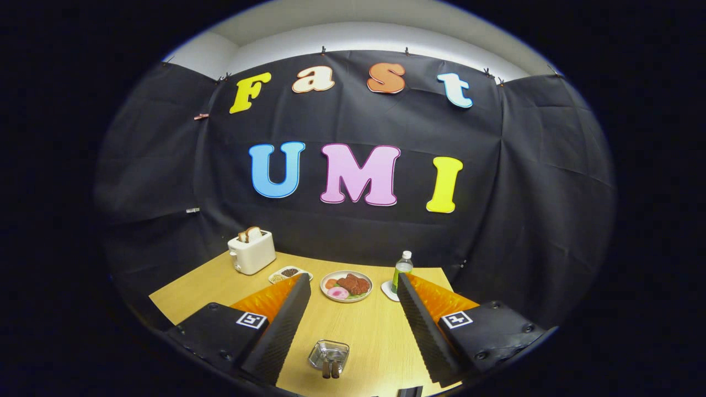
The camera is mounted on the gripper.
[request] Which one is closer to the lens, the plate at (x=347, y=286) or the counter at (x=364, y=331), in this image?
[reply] counter
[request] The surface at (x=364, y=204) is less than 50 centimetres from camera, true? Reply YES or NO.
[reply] NO
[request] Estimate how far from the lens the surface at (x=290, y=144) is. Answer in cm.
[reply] 78.6
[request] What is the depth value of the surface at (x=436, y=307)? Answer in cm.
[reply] 8.3
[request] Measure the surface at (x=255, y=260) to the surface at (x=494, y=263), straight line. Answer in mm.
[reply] 1188
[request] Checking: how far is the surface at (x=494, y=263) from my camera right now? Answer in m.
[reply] 0.709
